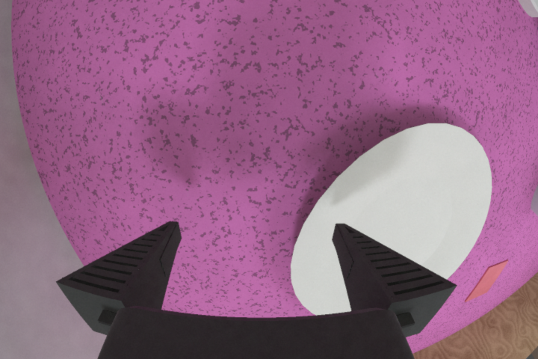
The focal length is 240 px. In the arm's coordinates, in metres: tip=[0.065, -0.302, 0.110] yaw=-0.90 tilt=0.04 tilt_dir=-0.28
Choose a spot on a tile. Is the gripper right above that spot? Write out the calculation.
Tile: pixel (486, 280)
Where the gripper would land: (255, 200)
Gap right in the picture ≈ 0.379 m
Gap up in the picture ≈ -0.167 m
Picture right, in the arm's axes = (cos(yaw), sin(yaw)) = (cos(-0.90), sin(-0.90)) = (0.622, -0.783)
Picture up, in the arm's axes = (-sin(yaw), cos(yaw)) = (0.783, 0.622)
Move = gap right × picture right + gap up × picture up = 0.379 × (0.622, -0.783) + (-0.167) × (0.783, 0.622) = (0.105, -0.401) m
Target = tip + move = (0.065, -0.302) + (0.105, -0.401) = (0.170, -0.703) m
Length of the move = √(0.105² + (-0.401)²) = 0.415 m
Lined up (within 0.02 m)? 0.415 ≥ 0.02, so no
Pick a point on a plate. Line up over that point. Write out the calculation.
Plate: pixel (398, 208)
Where the gripper would land: (255, 200)
Gap right in the picture ≈ 0.109 m
Gap up in the picture ≈ -0.009 m
Picture right, in the arm's axes = (cos(yaw), sin(yaw)) = (cos(-0.90), sin(-0.90)) = (0.622, -0.783)
Picture up, in the arm's axes = (-sin(yaw), cos(yaw)) = (0.783, 0.622)
Move = gap right × picture right + gap up × picture up = 0.109 × (0.622, -0.783) + (-0.009) × (0.783, 0.622) = (0.061, -0.091) m
Target = tip + move = (0.065, -0.302) + (0.061, -0.091) = (0.126, -0.393) m
Length of the move = √(0.061² + (-0.091)²) = 0.110 m
Lined up to begin with (within 0.02 m)? 0.110 ≥ 0.02, so no
